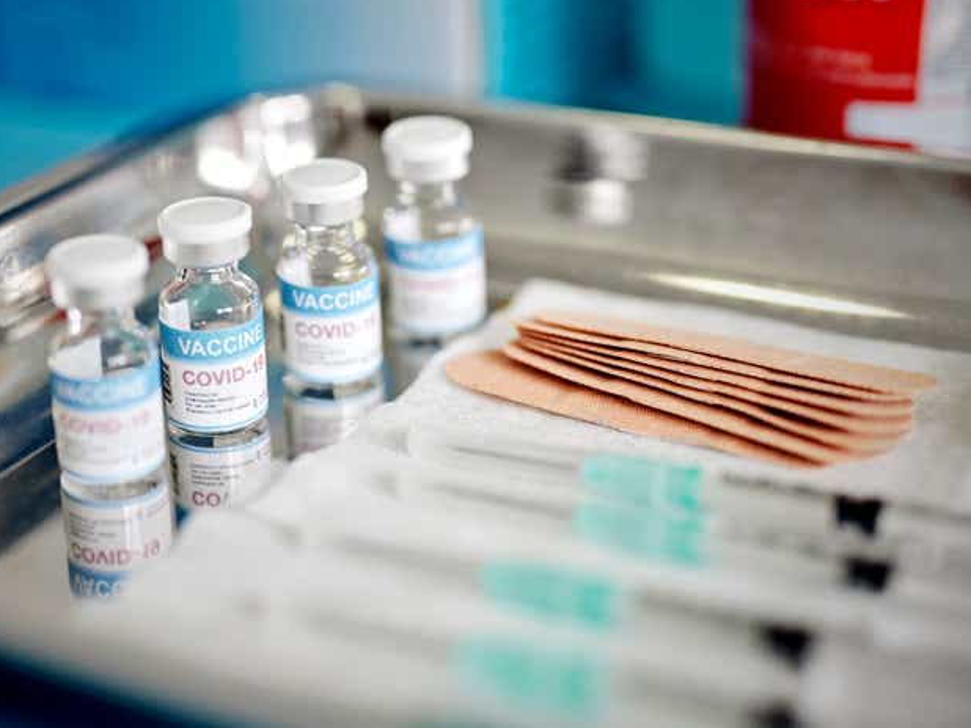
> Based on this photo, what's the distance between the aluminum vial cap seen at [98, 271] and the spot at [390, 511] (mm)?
55 mm.
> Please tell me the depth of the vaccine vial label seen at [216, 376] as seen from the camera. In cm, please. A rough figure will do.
35 cm.
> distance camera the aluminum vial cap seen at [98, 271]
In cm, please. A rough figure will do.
32 cm.
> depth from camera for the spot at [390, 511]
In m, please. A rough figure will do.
0.32 m.
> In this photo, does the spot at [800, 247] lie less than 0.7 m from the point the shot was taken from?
Yes.
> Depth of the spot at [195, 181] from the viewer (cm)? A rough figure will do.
42 cm.
